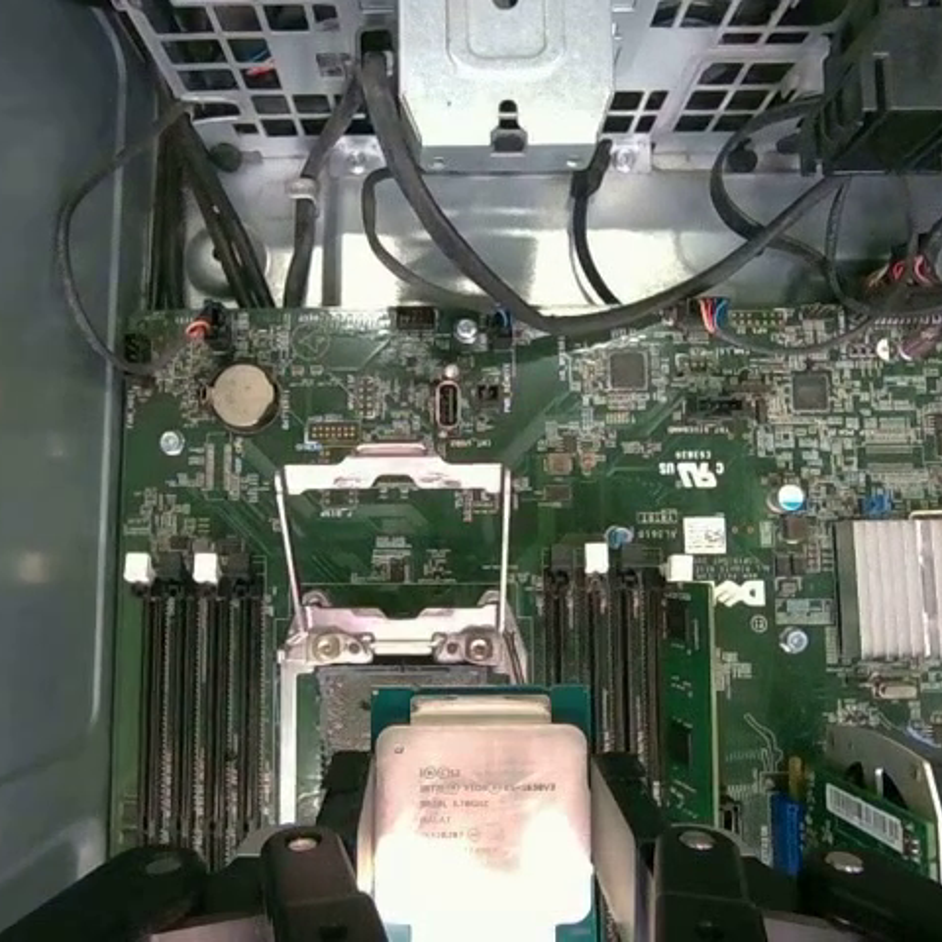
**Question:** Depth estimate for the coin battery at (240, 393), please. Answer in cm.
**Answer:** 24.5 centimetres

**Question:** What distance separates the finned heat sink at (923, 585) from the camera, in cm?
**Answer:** 23.0 centimetres

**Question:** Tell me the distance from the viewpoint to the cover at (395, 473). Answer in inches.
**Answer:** 9.7 inches

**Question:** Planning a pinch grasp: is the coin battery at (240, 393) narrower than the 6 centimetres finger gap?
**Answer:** yes

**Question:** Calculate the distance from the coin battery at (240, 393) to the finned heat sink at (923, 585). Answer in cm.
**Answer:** 21.5 centimetres

